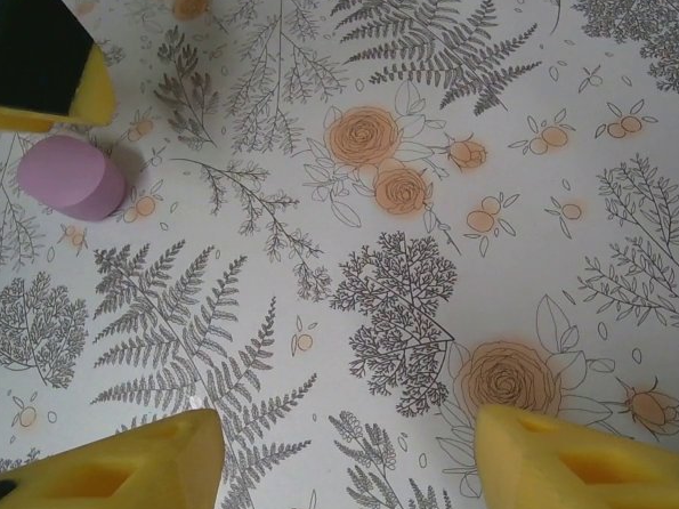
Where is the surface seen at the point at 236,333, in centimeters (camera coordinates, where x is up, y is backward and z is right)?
(-3.9, -21.7, -5.0)

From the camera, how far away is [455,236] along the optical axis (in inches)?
8.48

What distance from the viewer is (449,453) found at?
0.592 feet

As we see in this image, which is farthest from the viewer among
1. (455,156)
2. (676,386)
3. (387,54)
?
(387,54)

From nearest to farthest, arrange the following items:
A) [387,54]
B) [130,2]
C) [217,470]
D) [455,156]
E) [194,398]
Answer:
1. [217,470]
2. [194,398]
3. [455,156]
4. [387,54]
5. [130,2]

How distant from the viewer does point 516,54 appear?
9.83 inches

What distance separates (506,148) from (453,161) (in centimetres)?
2.7

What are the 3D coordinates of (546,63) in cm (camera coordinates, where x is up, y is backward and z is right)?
(10.6, -24.4, 11.4)

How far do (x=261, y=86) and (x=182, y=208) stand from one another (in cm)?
9.1

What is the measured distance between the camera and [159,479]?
0.065 meters

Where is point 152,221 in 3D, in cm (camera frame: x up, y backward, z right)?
(1.8, -25.1, -10.5)

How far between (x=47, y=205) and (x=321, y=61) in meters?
0.178

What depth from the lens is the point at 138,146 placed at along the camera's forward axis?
0.274 m

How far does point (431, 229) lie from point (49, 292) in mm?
210

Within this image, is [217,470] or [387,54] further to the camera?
[387,54]

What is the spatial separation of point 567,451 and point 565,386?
12.8 cm

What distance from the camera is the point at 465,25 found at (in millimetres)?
264

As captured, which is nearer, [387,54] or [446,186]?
[446,186]

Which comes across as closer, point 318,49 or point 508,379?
point 508,379

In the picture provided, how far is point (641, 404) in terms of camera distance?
0.175 meters

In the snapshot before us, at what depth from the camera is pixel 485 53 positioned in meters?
0.254

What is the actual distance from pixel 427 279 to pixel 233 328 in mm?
97

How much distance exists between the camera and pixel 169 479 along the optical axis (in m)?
0.069
